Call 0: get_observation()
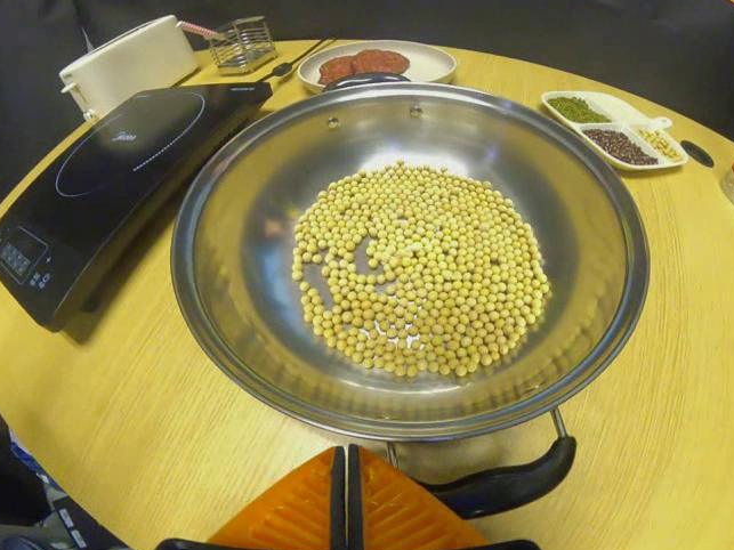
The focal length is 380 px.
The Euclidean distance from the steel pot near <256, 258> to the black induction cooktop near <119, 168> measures 195 millimeters.
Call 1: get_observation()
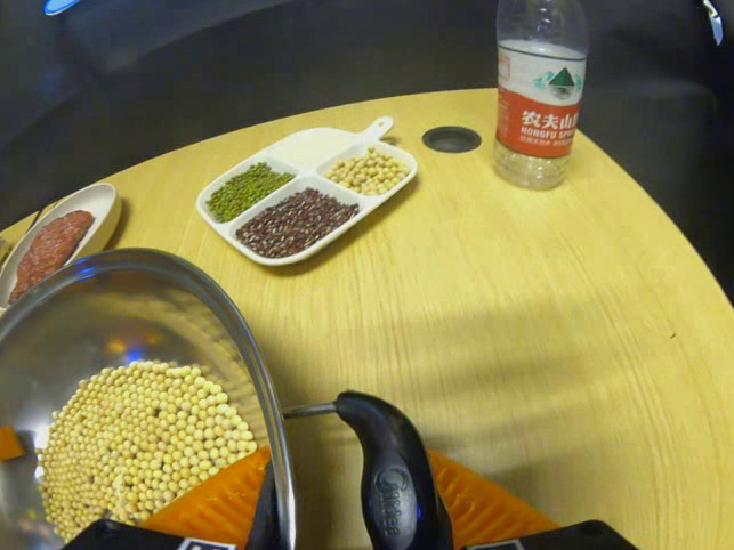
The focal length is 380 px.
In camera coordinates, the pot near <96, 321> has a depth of 188 millimeters.
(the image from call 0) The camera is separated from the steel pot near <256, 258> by 223 millimeters.
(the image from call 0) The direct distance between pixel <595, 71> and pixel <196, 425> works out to 718 millimeters.
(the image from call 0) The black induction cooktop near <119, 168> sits 270 millimeters from the camera.
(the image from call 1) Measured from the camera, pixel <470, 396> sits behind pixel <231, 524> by 91 millimeters.
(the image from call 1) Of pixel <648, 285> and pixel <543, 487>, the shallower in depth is pixel <543, 487>.
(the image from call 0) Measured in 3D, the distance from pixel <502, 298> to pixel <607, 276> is 66 millimeters.
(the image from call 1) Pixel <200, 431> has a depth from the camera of 162 millimeters.
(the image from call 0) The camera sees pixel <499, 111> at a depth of 236 millimeters.
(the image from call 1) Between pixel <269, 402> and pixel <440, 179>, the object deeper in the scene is pixel <440, 179>.
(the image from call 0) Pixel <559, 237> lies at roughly 218 millimeters from the camera.
